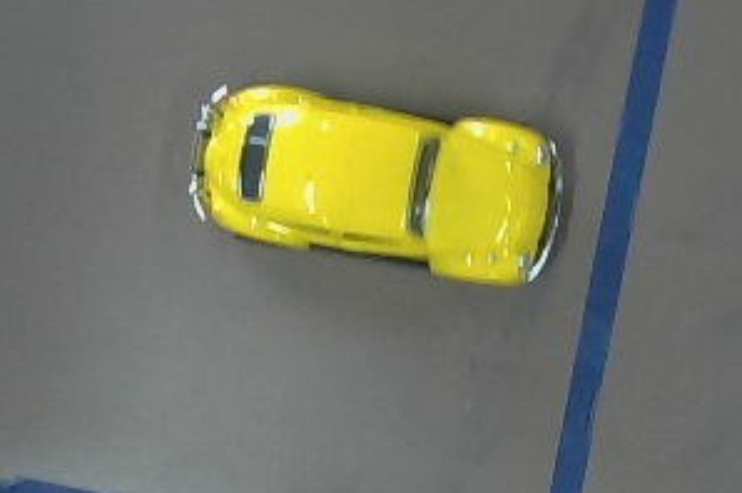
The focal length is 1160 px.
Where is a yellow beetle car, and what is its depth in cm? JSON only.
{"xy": [295, 165], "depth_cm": 33.5}
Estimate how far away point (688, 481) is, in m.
0.369
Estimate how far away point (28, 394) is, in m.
0.377
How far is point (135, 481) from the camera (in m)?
0.377
